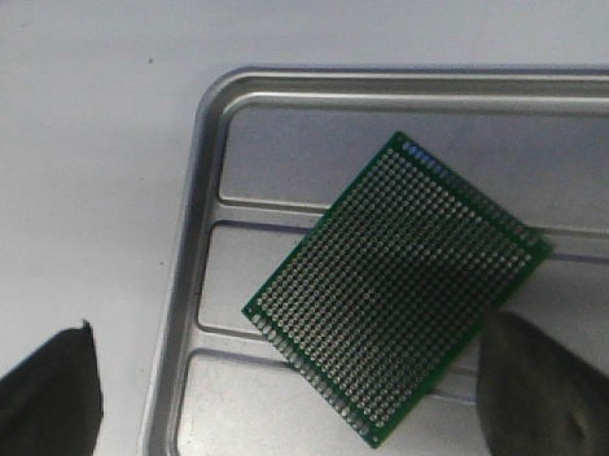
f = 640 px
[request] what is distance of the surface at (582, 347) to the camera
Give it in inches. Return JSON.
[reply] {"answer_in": 7.5}
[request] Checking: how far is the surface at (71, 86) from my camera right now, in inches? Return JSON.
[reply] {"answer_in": 10.1}
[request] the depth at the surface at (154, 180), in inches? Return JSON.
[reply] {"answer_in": 9.4}
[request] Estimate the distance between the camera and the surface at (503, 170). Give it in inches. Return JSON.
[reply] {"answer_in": 8.0}
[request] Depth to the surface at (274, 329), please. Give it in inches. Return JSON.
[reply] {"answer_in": 8.4}
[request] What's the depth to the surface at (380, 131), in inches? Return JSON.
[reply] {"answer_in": 8.5}
